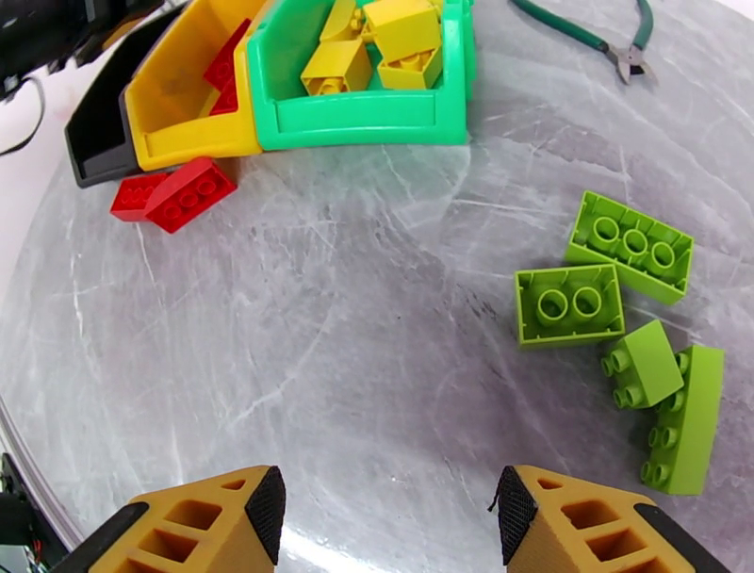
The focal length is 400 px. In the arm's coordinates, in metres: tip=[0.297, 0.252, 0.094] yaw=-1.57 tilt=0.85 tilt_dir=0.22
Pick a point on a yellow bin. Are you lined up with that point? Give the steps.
Yellow bin: pixel (171, 100)
Spot straight below the gripper: (439, 459)
Error right in the image ~ -0.190 m
Error up in the image ~ 0.248 m
Image right, in the arm's axes = (cos(yaw), sin(yaw)) = (cos(-1.57), sin(-1.57)) = (0.001, -1.000)
Image up, in the arm's axes = (-sin(yaw), cos(yaw)) = (1.000, 0.001)
Move = error right * image right + error up * image up = -0.190 * (0.001, -1.000) + 0.248 * (1.000, 0.001) = (0.248, 0.190) m
Target = tip + move = (0.297, 0.252) + (0.248, 0.190) = (0.545, 0.442) m
Distance to move = sqrt(0.248**2 + 0.190**2) = 0.312 m
Lined up (within 0.02 m)? 0.312 >= 0.02, so no
